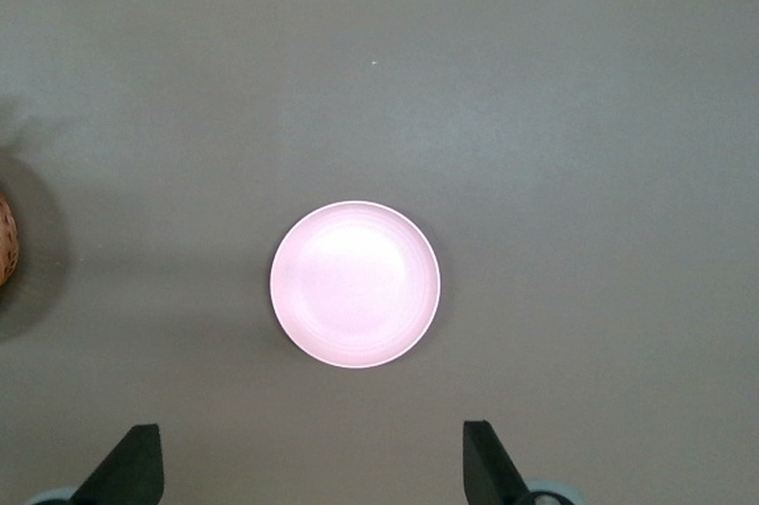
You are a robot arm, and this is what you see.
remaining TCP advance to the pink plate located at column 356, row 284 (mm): 441
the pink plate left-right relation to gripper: right
